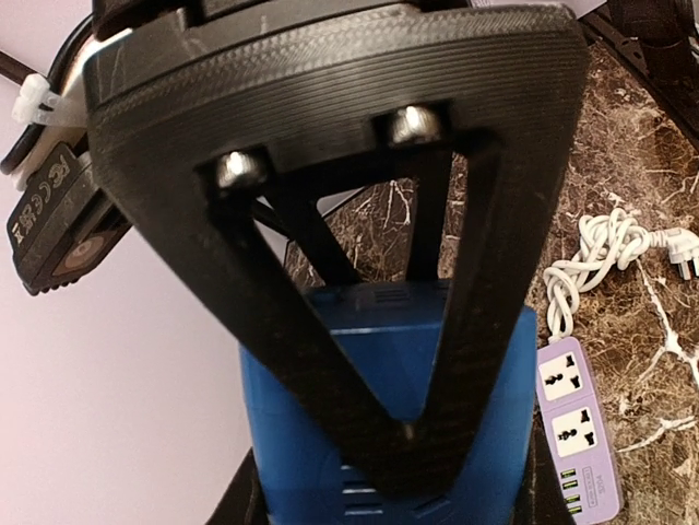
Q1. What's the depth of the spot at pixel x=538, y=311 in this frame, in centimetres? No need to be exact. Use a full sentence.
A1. From where the picture was taken, the spot at pixel x=538, y=311 is about 34 centimeters away.

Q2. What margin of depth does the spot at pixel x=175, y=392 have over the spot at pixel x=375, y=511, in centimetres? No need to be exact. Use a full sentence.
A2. From the viewpoint, the spot at pixel x=175, y=392 is farther than the spot at pixel x=375, y=511 by approximately 48 centimeters.

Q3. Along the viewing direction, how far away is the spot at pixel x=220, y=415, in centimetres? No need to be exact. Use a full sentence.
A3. The distance from the camera to the spot at pixel x=220, y=415 is 59 centimeters.

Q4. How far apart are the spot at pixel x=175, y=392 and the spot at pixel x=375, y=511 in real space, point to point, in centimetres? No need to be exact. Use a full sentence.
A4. Between the spot at pixel x=175, y=392 and the spot at pixel x=375, y=511, the distance is 58 centimeters.

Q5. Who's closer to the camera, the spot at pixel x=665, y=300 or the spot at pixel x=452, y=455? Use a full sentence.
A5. Weighing the spot at pixel x=665, y=300 against the spot at pixel x=452, y=455 for camera distance, the nearer is the spot at pixel x=452, y=455.

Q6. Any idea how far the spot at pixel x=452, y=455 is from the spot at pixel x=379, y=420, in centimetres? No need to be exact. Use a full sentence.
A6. The actual distance between the spot at pixel x=452, y=455 and the spot at pixel x=379, y=420 is close to 2 centimeters.

